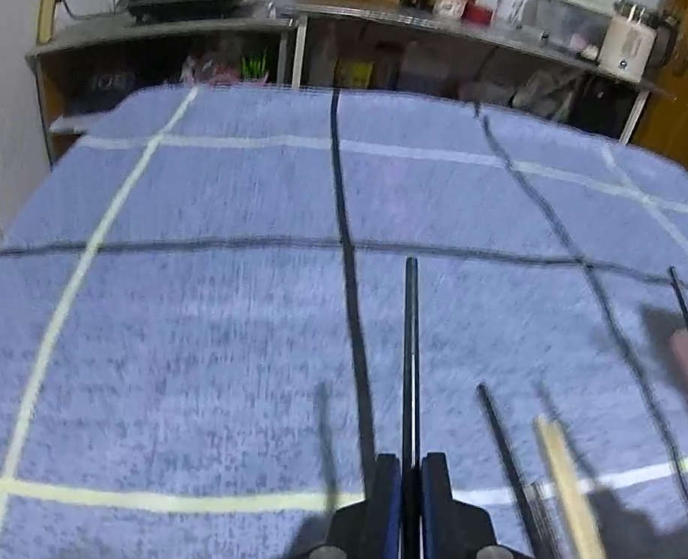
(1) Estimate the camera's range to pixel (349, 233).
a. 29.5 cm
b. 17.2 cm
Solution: a
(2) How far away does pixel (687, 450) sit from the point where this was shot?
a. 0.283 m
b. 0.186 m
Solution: b
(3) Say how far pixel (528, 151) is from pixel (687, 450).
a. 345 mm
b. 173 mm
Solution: a
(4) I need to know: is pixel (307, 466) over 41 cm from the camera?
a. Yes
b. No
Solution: b
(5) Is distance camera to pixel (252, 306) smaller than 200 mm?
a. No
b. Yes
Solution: a
